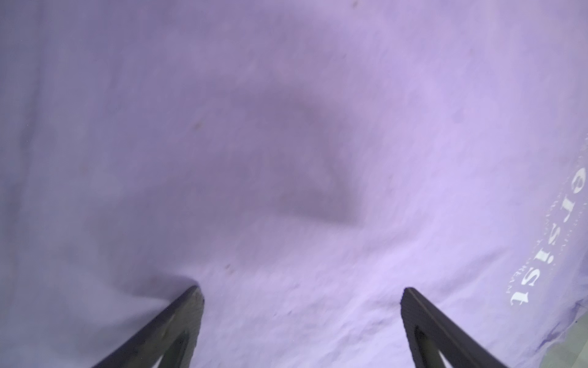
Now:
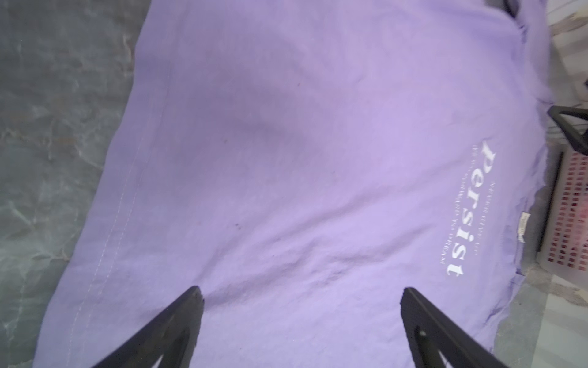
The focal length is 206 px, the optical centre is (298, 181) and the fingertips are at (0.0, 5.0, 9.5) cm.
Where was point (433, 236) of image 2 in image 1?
[506, 261]
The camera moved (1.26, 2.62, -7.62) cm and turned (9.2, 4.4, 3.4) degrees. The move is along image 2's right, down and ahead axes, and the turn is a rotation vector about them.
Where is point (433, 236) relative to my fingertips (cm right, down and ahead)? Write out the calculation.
Match in image 1: (506, 261)
Lens distortion: small
Corrected for the turn = (506, 261) rotated by (-9.2, -4.4, -3.4) degrees = (495, 282)
Parallax in x = 495 − 433 = 62 px
Pixels from centre = 495 − 298 = 197 px
Depth = (focal length × move right − pixels from centre × move ahead) / parallax = (206 × 1.26 − 197 × (-7.62)) / 62 = (259.56 − (-1501.14)) / 62 = 1760.7 / 62 = 28.4 cm
Right of the camera ≈ 18.6 cm
Down from the camera ≈ 7.1 cm
From the fingertips = (right, down, depth) − fingertips = (18.6, 7.1, 28.4) − (0.0, 5.0, 9.5) = (18.6, 2.1, 18.9) cm
Would closing now pinch that exact spot? no
